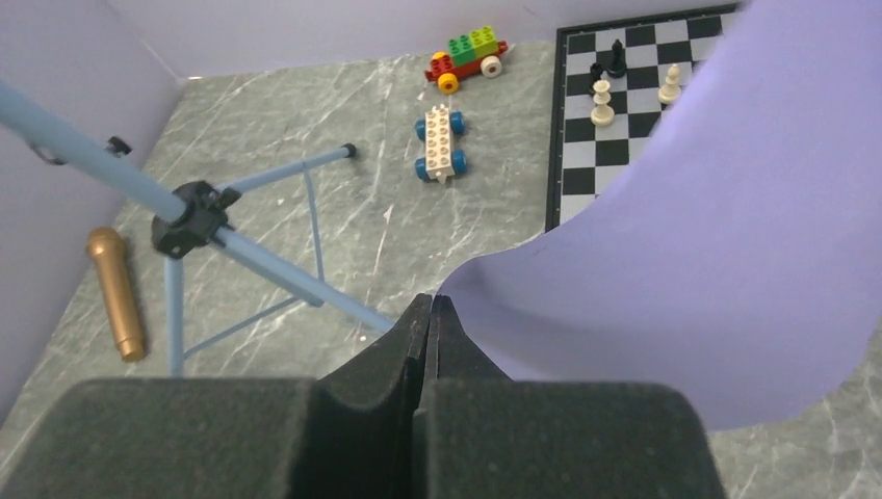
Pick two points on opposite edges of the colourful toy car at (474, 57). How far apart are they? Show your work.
Real span ≈ 12.1 cm
Opposite edges: (425, 76), (507, 45)
Apparent span = √((507 - 425)² + (76 - 45)²) = 88 px
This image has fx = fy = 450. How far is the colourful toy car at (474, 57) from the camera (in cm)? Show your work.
Depth = focal length · real span / apparent span = 450 · 12.1 / 88 = 61.9 cm
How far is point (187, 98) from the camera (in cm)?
83.7
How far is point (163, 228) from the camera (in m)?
0.327
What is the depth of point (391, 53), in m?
0.713
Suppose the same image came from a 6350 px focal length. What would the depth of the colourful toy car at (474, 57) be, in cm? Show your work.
Depth = focal length · real span / apparent span = 6350 · 12.1 / 88 = 873.1 cm
